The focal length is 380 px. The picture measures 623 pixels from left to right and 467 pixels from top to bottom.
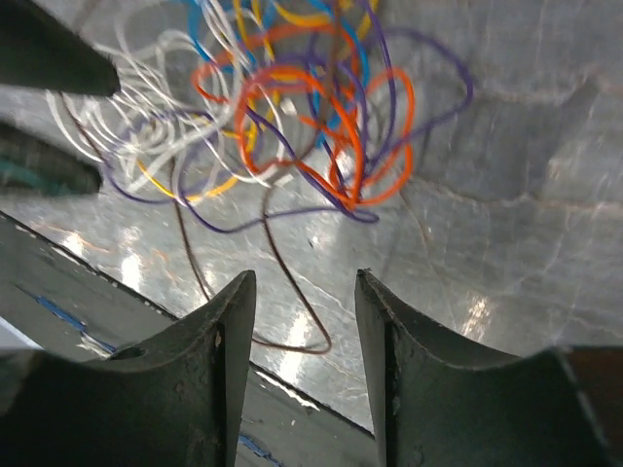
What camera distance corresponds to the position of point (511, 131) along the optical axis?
5.32 inches

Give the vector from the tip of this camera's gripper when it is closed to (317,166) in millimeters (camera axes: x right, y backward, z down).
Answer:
(6, -24, -49)

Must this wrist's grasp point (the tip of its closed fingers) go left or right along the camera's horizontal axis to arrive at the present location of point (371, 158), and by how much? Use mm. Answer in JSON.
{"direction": "right", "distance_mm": 28}

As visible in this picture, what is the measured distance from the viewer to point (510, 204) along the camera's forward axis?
14.2 cm

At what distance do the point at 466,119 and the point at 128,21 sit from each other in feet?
0.585

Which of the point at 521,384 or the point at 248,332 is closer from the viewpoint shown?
the point at 521,384

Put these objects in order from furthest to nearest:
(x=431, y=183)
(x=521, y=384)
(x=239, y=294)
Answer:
(x=431, y=183) → (x=239, y=294) → (x=521, y=384)

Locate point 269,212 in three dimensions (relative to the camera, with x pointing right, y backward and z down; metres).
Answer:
(-0.021, -0.193, -0.011)

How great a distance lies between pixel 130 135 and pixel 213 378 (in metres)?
0.187

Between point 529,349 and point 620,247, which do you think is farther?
point 529,349

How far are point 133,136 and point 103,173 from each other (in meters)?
0.041

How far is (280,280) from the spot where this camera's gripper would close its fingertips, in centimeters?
5.5

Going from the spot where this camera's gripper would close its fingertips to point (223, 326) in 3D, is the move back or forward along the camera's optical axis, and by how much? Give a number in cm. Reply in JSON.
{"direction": "back", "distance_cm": 5.8}

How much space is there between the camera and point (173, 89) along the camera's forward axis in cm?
19.8

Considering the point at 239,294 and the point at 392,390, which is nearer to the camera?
the point at 392,390

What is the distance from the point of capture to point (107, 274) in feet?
0.899

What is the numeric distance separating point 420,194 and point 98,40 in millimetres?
197

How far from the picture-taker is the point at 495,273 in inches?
5.96

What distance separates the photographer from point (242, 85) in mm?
177

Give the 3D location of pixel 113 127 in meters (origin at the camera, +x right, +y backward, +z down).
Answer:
(-0.118, -0.227, -0.064)

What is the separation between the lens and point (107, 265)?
0.886ft

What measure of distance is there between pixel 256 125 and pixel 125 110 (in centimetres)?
9.2

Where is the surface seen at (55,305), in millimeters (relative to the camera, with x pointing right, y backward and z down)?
(-213, -316, 60)

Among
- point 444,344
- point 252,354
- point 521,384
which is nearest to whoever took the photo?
point 521,384

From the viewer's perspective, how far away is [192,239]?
0.224 metres

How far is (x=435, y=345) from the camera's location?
0.253 ft

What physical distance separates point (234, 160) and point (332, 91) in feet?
0.207
